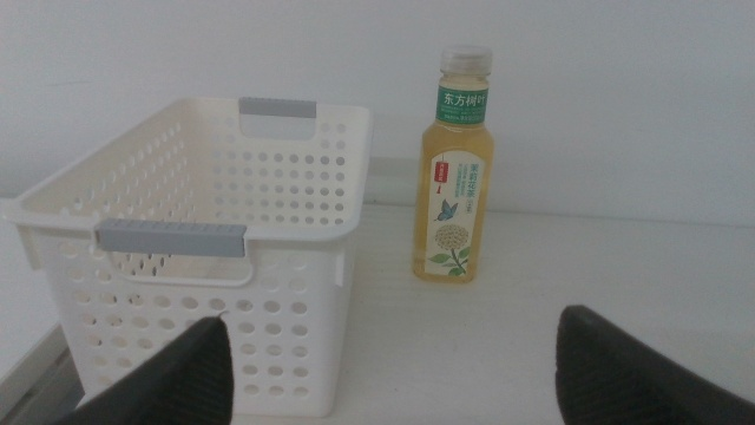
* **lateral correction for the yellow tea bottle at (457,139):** 6 cm to the right.
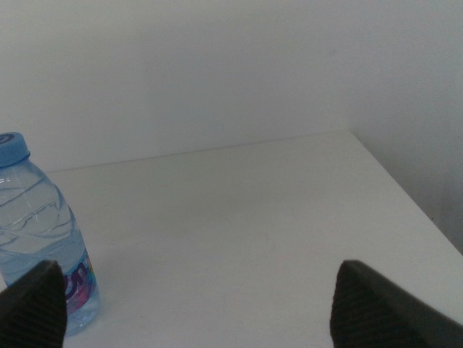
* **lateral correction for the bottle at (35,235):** 11 cm to the left.
